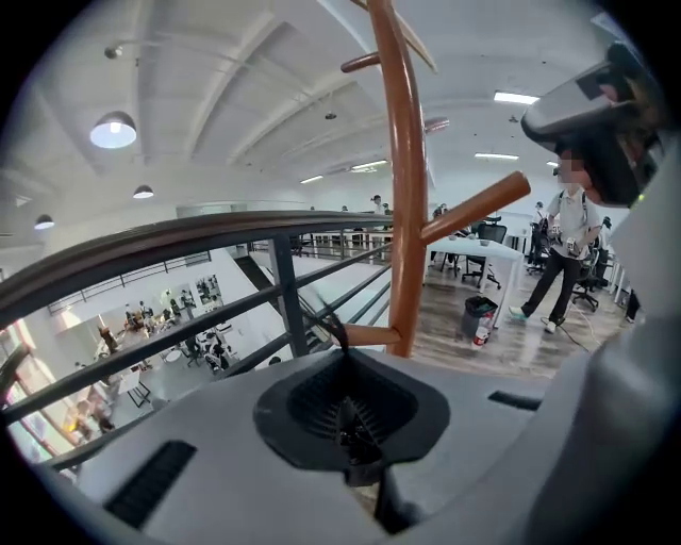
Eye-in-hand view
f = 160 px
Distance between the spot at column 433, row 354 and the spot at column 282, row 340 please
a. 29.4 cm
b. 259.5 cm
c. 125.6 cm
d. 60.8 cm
c
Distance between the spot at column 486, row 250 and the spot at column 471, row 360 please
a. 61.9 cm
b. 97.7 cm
b
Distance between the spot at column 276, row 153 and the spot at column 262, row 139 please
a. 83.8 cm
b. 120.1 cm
a
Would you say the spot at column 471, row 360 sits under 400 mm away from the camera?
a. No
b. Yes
a
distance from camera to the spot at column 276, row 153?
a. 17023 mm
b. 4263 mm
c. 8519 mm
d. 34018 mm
b
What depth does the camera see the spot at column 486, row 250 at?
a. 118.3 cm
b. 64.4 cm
a
